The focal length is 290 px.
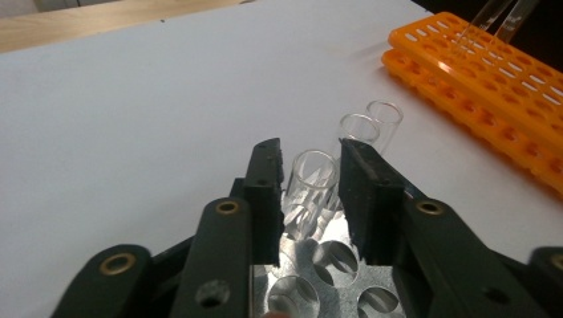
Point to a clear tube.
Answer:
(312, 174)

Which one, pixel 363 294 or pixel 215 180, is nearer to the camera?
pixel 363 294

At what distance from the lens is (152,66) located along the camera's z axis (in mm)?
282

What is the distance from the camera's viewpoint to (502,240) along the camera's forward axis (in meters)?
0.224

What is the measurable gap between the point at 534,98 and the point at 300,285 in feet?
0.972

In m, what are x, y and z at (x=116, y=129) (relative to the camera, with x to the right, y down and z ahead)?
(-0.132, -0.024, 0.229)

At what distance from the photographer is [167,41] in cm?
31.2

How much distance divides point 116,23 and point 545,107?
471 millimetres

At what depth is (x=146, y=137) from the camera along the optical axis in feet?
0.753

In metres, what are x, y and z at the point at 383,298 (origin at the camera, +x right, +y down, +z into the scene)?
(0.039, 0.054, 0.110)

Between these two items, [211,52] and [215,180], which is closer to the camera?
[215,180]

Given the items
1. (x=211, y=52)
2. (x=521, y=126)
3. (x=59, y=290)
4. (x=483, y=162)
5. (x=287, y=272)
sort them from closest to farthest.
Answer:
(x=287, y=272)
(x=59, y=290)
(x=521, y=126)
(x=483, y=162)
(x=211, y=52)

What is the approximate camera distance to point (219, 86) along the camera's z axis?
0.918 ft

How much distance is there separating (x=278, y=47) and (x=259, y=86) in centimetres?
8.0

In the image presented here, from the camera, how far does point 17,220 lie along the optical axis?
175 millimetres

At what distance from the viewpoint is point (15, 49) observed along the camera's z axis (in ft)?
0.961

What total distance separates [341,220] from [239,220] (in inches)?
2.26

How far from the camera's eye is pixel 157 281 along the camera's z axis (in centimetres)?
6.3
